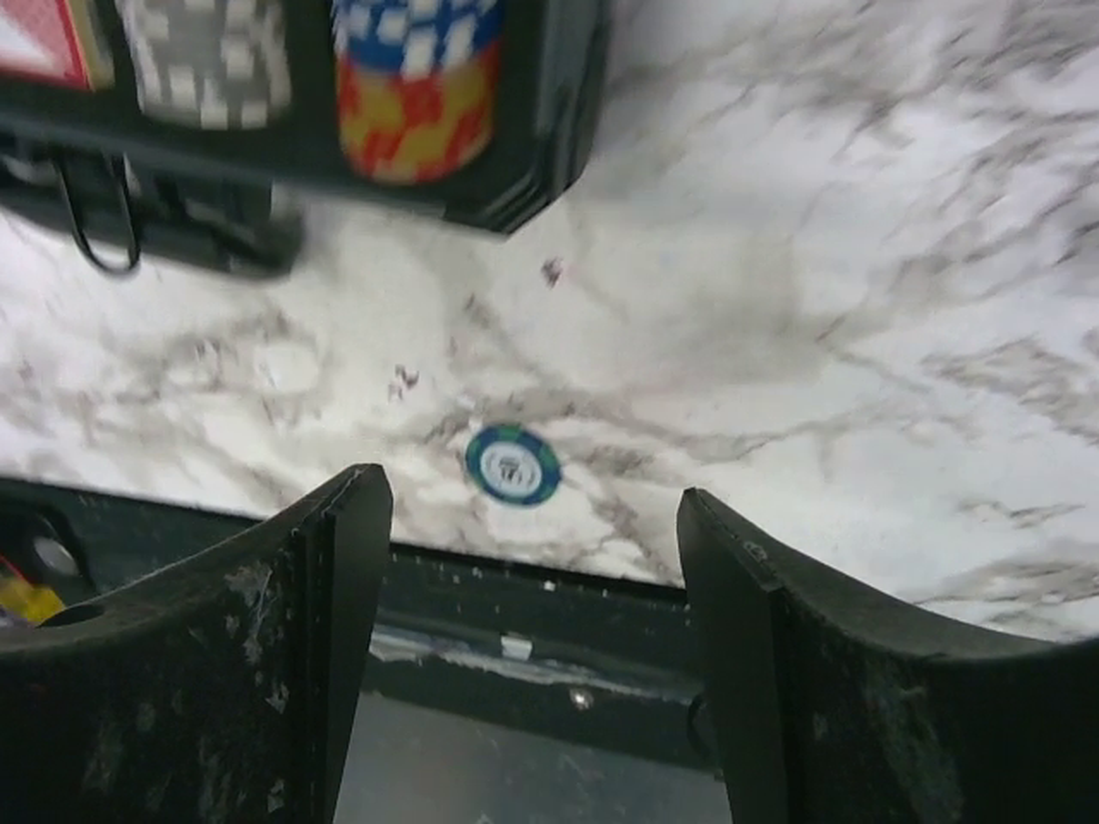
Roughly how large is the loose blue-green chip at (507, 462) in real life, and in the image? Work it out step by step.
Real size ~ 4.1 cm
Endpoints: (471, 438), (554, 493)
Apparent size = sqrt((554 - 471)**2 + (493 - 438)**2) = 100 px
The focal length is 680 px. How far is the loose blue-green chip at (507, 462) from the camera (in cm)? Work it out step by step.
Distance = focal length * real size / apparent size = 680 * 4.1 / 100 = 27.9 cm
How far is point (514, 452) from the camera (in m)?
0.272
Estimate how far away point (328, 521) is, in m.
0.118
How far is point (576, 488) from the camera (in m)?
0.276
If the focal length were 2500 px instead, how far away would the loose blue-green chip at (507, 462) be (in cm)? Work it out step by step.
Distance = focal length * real size / apparent size = 2500 * 4.1 / 100 = 102.5 cm
